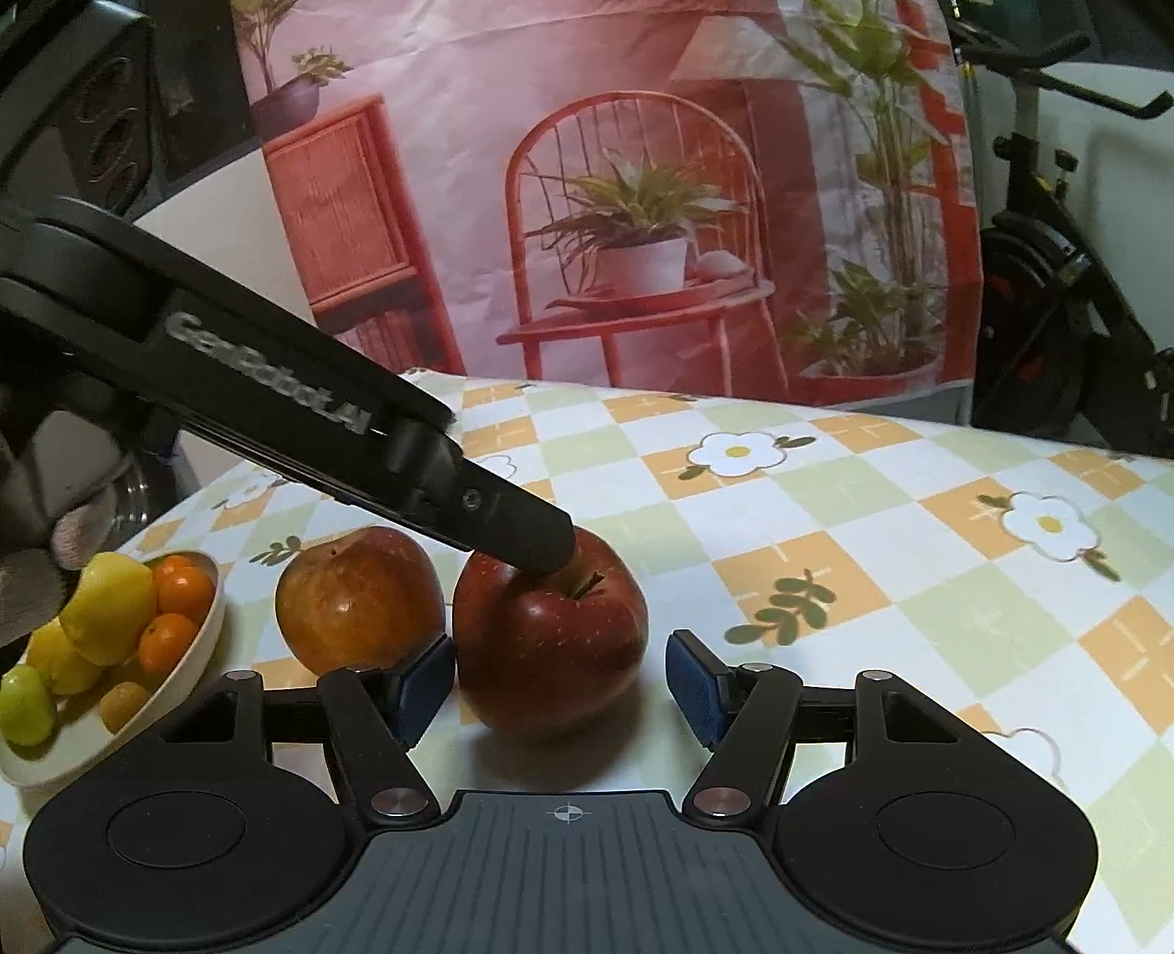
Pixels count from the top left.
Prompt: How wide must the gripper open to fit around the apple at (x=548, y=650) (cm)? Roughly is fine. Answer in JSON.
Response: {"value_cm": 5}

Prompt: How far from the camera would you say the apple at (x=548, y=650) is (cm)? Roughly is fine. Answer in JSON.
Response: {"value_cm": 12}

